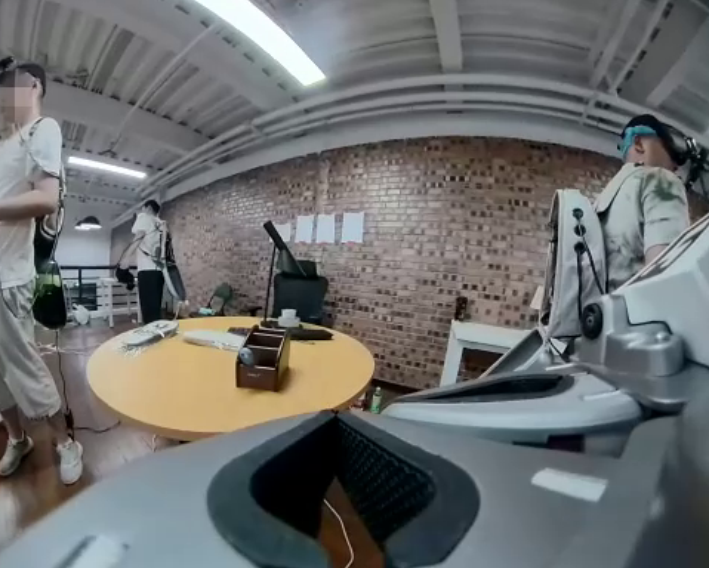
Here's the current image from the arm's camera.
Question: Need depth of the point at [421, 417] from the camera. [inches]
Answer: Approximately 3.1 inches

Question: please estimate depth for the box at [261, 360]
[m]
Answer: Approximately 0.504 meters

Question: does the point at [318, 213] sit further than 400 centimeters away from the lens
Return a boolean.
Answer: False

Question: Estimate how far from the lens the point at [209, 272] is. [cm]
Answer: Approximately 298.8 centimeters

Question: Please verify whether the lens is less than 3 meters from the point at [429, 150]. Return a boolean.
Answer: True

